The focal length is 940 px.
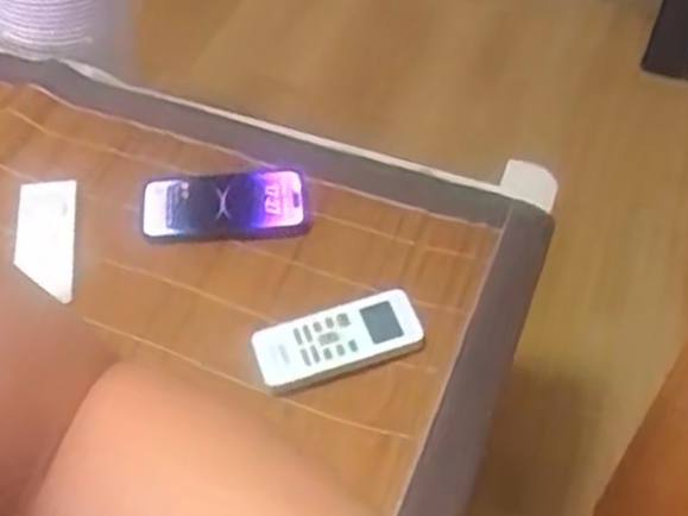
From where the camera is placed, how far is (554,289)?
1.65 m

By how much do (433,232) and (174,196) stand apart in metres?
0.24

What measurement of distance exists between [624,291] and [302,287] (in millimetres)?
863

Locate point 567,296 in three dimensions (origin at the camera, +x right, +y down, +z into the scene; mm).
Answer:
(374, 65, 1597)

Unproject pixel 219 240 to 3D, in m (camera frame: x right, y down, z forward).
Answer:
(-0.110, -0.015, 0.825)

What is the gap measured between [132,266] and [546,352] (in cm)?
99.0

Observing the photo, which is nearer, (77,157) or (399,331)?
(399,331)

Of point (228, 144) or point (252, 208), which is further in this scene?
point (228, 144)

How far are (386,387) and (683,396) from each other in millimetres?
211

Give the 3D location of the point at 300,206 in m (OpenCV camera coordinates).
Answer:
(-0.039, -0.045, 0.826)

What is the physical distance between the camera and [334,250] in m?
0.82

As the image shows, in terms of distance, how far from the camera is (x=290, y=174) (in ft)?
2.80

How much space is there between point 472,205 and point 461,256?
63 millimetres

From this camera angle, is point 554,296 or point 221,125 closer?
point 221,125

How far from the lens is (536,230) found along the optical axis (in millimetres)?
819

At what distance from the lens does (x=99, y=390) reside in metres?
0.30

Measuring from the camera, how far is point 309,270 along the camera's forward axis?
0.81 metres

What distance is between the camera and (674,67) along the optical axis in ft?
5.03

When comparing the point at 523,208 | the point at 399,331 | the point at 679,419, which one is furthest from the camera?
the point at 523,208

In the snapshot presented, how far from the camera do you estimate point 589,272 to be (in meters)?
1.59

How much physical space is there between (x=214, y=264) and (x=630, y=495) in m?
0.38

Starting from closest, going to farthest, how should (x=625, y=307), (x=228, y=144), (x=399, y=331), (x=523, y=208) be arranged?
(x=399, y=331)
(x=523, y=208)
(x=228, y=144)
(x=625, y=307)

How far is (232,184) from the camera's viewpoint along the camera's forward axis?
86.0 cm
